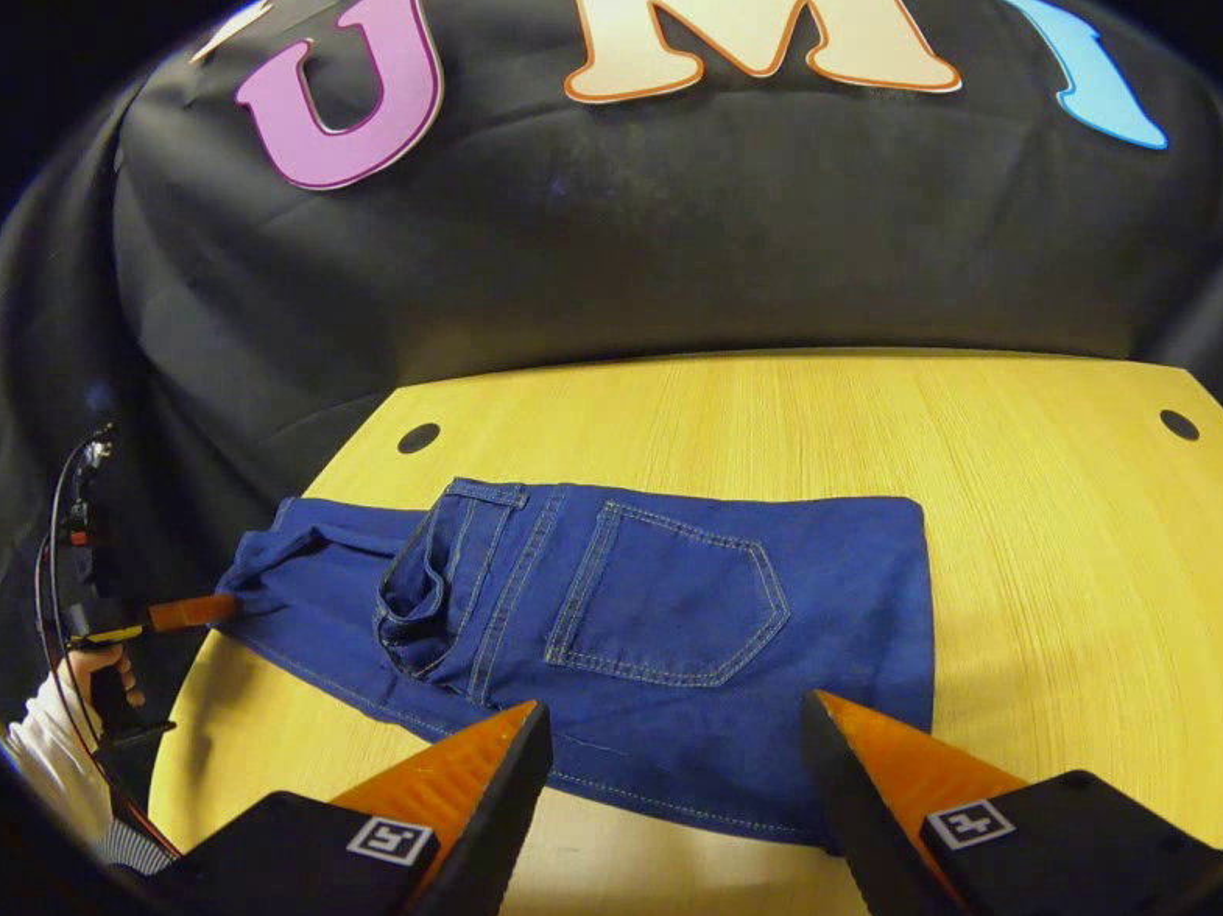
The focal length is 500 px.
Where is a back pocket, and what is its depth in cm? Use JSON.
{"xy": [673, 613], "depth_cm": 28.3}
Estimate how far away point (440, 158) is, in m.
0.345
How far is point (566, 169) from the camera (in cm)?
36.5
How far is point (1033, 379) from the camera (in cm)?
42.8
